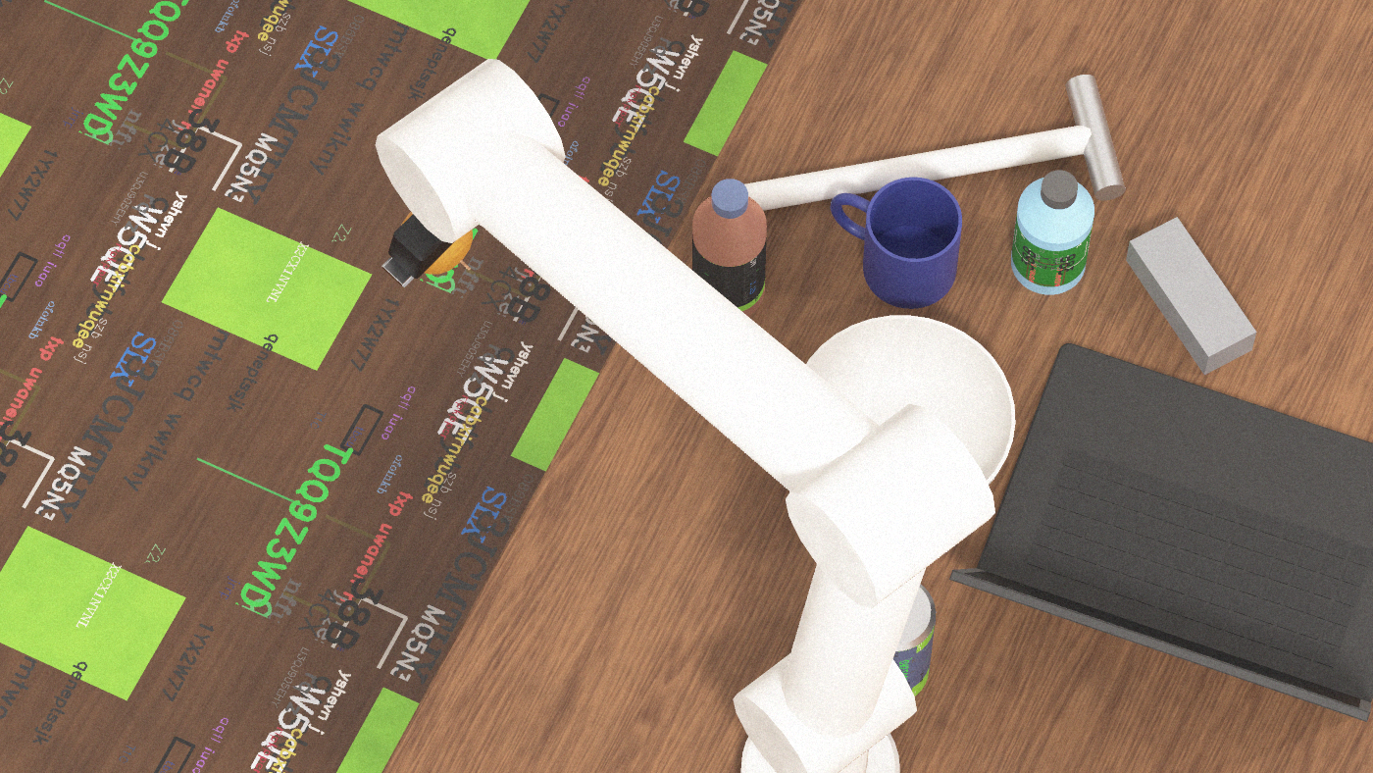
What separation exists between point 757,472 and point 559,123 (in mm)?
920

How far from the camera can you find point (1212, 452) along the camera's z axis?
12.377ft

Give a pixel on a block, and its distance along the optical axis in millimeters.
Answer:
(1191, 295), 3811 millimeters

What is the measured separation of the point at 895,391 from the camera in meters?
3.803

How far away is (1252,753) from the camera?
366.9 cm

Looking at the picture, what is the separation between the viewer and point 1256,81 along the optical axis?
394.0cm

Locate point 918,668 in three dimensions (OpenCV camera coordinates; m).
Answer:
(0.185, 0.225, 3.633)

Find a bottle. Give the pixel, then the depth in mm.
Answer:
(1052, 233), 3762 mm

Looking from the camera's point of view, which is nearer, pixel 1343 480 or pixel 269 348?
pixel 1343 480

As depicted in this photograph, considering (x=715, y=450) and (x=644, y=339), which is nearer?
(x=644, y=339)

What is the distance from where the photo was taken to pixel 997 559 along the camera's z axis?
12.240ft

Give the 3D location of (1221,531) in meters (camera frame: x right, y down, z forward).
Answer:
(0.440, 0.119, 3.740)

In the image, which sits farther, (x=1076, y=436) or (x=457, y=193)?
(x=1076, y=436)

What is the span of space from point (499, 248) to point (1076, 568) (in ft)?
3.312

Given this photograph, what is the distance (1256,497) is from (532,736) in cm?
63.0

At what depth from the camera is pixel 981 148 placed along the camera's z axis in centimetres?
388.3

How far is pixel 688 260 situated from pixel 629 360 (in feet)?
0.352

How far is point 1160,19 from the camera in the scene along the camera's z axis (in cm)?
396.8

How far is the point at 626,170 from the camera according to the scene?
459.0 centimetres
